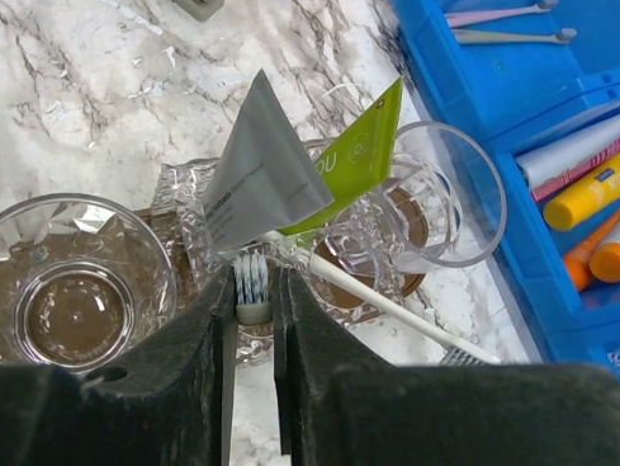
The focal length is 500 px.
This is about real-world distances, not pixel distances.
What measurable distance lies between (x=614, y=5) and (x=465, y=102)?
0.230m

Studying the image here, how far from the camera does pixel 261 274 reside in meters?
0.138

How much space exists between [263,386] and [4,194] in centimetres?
20.1

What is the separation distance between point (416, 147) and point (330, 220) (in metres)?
0.091

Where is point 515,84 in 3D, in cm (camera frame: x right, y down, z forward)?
(19.8, -14.3, 48.6)

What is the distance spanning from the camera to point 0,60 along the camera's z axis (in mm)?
311

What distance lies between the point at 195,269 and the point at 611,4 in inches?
19.50

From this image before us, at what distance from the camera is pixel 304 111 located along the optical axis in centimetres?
39.2

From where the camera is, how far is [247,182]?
19.0cm

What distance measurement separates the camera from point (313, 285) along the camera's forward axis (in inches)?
9.72

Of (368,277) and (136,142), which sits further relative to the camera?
(136,142)

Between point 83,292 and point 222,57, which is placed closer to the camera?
point 83,292

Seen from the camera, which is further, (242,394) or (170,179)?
(242,394)

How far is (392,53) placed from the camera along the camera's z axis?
444mm

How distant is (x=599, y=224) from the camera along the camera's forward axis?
0.474 metres

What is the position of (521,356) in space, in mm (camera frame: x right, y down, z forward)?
(169, 98, 411)

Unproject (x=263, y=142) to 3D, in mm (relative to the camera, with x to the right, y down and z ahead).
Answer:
(-17, -32, 174)

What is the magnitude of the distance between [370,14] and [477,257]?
27.5 cm

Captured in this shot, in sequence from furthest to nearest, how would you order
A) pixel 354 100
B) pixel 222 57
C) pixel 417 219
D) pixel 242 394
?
pixel 354 100
pixel 222 57
pixel 417 219
pixel 242 394

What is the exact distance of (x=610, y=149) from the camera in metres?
0.473

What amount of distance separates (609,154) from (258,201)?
1.364 ft

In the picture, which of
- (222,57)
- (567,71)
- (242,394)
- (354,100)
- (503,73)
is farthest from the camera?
(567,71)

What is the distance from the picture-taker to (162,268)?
0.209m
